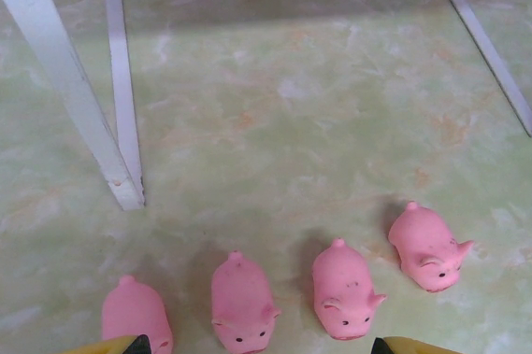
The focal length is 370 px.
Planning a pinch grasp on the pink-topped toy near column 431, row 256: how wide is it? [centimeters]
4.3 cm
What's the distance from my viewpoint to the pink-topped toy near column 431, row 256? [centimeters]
19.1 cm
